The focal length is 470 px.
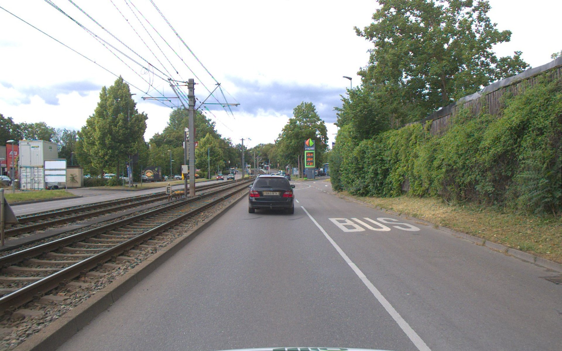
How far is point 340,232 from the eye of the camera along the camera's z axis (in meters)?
12.6

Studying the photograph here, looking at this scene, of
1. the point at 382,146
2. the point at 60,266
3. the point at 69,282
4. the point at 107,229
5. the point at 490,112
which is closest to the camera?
the point at 69,282

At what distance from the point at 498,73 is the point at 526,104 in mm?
18854

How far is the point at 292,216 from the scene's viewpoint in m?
17.8

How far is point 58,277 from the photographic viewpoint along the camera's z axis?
19.9ft

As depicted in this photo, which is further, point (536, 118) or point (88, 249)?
point (536, 118)

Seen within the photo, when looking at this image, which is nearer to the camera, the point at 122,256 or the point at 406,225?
the point at 122,256

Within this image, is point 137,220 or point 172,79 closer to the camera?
point 137,220

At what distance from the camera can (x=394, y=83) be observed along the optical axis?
28.0 m

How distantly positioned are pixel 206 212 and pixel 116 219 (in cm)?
367

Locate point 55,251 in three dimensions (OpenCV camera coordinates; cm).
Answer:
(-455, 148, 934)

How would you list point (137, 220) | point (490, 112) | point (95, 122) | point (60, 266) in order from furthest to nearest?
point (95, 122) > point (137, 220) > point (490, 112) > point (60, 266)

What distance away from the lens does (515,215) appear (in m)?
11.9

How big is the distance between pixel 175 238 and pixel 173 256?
5.66 feet

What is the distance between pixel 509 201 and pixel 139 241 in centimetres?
934

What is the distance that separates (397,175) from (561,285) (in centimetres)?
1686

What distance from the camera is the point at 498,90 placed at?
1341cm

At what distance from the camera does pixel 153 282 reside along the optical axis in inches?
262

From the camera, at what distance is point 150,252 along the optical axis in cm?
867

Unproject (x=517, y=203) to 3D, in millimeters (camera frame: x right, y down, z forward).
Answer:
(6018, 755, 12274)

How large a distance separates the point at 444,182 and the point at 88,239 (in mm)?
11221

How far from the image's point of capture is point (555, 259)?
26.2 feet

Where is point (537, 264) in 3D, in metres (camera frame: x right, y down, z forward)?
(4.36, 1.51, 8.17)
